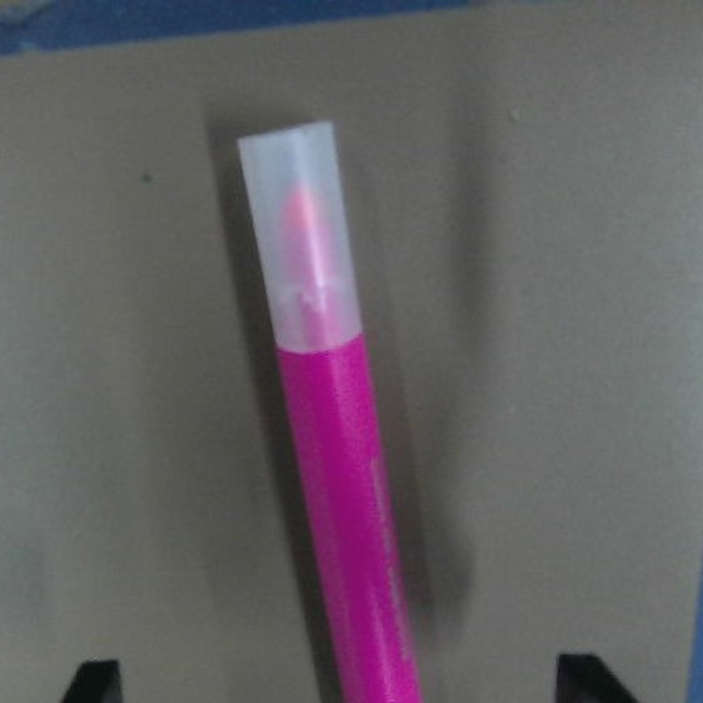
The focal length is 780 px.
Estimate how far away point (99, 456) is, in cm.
15.4
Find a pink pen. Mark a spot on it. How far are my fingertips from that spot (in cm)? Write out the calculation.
Where the fingertips would meet: pixel (334, 680), depth ≈ 16.0 cm
Pink pen: pixel (291, 166), depth ≈ 12.5 cm
Forward = object depth − fingertip depth = 12.5 − 16.0 = -3.5 cm
Right of the fingertips ≈ -0.9 cm
Down from the fingertips ≈ -9.5 cm
Total distance = √(forward² + right² + down²) = √((-3.5)² + (-0.9)² + (-9.5)²) = 10.2 cm
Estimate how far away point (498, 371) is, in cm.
14.5
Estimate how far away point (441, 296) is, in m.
0.141
